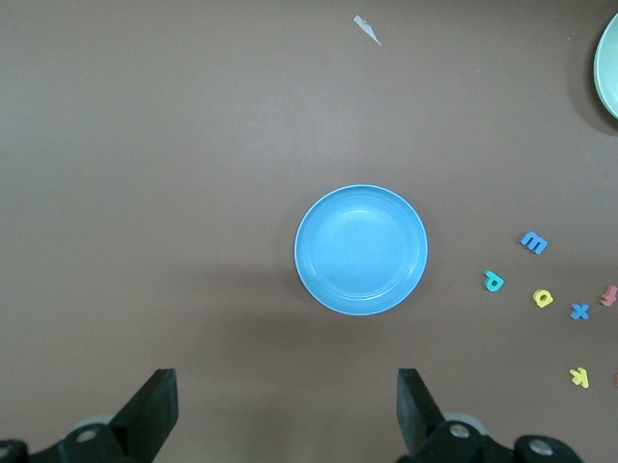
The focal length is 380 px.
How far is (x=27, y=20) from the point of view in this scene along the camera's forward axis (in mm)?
535

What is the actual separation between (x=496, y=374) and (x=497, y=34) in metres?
0.530

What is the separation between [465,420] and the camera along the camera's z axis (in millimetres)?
612

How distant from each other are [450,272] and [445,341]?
114 millimetres

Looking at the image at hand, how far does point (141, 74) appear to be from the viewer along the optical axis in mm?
547

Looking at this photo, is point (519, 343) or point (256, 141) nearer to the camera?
point (256, 141)

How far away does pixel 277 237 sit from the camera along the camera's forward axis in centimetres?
57.8

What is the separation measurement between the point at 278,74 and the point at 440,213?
322 mm

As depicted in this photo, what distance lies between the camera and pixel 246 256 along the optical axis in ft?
1.906

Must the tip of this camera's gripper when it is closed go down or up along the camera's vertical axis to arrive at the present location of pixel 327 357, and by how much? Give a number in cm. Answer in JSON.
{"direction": "down", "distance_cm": 13.4}

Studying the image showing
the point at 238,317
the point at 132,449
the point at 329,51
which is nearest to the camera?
the point at 132,449

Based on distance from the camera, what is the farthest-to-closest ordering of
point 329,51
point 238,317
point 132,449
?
point 238,317
point 329,51
point 132,449

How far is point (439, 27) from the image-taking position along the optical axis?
0.543 metres

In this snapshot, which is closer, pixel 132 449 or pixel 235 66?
pixel 132 449

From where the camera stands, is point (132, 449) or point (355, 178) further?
point (355, 178)

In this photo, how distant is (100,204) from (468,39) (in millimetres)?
605

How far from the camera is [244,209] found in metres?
0.572

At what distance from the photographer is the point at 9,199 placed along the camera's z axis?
566 millimetres

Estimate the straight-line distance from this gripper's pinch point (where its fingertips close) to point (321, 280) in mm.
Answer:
409

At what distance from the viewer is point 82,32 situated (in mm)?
538

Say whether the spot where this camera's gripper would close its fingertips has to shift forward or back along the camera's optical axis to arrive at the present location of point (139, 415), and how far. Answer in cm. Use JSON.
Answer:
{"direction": "back", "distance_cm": 4.7}

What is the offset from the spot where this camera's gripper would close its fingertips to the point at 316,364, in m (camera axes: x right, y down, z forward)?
(0.017, 0.145, 0.438)

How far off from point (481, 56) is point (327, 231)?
34.4cm

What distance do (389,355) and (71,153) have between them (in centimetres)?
58.3

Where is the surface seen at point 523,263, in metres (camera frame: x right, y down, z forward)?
(0.335, 0.044, 0.588)

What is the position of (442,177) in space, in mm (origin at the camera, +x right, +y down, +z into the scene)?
(199, -90, 570)

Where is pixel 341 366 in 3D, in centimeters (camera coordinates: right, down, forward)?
(4.7, 21.1, 60.3)
